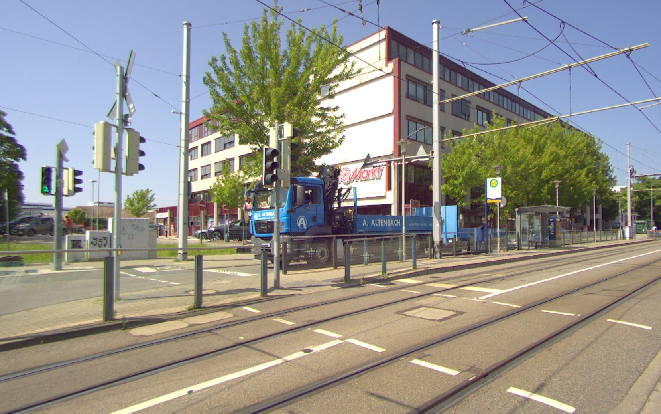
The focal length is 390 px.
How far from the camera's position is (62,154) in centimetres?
1304

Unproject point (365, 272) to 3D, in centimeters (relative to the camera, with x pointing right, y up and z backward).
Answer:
(97, -171, -1070)

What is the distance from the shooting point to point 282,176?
30.0 ft

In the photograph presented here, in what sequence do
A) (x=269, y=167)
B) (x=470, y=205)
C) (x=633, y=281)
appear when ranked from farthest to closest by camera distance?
(x=470, y=205)
(x=633, y=281)
(x=269, y=167)

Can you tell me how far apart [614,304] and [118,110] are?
976cm

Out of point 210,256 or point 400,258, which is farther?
point 210,256

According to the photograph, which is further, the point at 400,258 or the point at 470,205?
the point at 470,205

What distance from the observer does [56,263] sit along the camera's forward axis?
12.6 meters

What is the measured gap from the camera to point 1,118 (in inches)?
1531

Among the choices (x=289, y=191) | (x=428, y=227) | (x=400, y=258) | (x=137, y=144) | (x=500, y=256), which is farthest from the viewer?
(x=428, y=227)

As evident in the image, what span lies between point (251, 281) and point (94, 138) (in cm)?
427

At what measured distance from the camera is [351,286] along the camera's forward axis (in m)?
9.15

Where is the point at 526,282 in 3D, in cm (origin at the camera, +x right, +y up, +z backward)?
(472, -176, -935)

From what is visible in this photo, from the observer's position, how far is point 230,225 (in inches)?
1212

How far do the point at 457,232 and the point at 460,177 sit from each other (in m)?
8.31

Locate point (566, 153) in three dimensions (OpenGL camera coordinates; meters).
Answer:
(24.10, 5.26, -40.11)

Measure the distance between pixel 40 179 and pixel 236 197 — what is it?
1680cm

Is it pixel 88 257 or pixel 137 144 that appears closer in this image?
pixel 137 144

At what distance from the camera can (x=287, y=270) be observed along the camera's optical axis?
10.8 metres

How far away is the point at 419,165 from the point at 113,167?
3580 centimetres

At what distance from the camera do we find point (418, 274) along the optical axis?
444 inches

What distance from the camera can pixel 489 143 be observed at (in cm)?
3085

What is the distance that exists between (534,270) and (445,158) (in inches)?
660
